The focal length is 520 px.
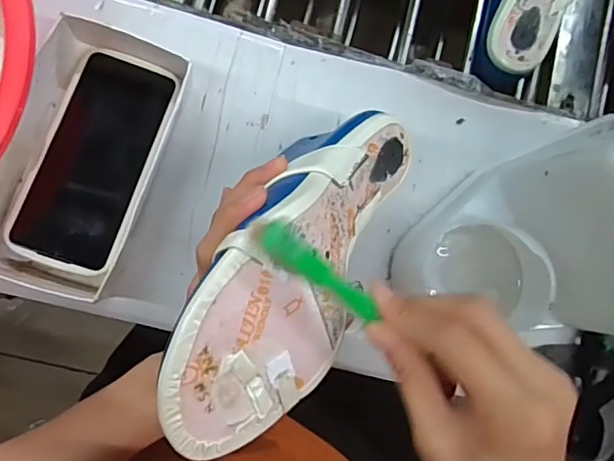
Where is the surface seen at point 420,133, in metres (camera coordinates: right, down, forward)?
(0.098, -0.086, 0.456)

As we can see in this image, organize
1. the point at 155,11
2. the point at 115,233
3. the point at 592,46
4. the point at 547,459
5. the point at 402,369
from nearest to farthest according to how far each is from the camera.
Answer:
1. the point at 547,459
2. the point at 402,369
3. the point at 115,233
4. the point at 155,11
5. the point at 592,46

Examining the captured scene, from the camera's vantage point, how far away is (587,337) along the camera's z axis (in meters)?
0.46

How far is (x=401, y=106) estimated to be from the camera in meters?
0.45

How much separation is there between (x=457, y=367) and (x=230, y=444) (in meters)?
0.11

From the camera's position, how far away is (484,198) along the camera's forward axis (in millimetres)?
414

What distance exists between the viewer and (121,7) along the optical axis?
15.99 inches

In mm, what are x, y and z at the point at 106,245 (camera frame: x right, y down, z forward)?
(-146, 10, 370)

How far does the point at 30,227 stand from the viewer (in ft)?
1.18

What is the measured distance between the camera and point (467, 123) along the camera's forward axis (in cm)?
46.1

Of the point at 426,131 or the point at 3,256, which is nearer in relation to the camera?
the point at 3,256

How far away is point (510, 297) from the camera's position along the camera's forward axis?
1.377 ft

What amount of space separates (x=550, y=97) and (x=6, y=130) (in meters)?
0.47

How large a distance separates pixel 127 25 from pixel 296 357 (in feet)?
1.01

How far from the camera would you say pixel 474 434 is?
0.23 metres

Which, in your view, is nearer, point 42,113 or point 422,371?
point 422,371

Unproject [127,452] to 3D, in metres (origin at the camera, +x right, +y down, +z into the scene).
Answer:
(-0.110, 0.134, 0.322)

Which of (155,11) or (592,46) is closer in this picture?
(155,11)

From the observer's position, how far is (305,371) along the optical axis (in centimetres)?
27.4

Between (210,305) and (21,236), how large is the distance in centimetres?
20.5

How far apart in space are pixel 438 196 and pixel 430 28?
416mm

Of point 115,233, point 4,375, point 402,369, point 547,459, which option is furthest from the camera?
point 4,375

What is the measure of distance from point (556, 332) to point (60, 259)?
1.354 feet
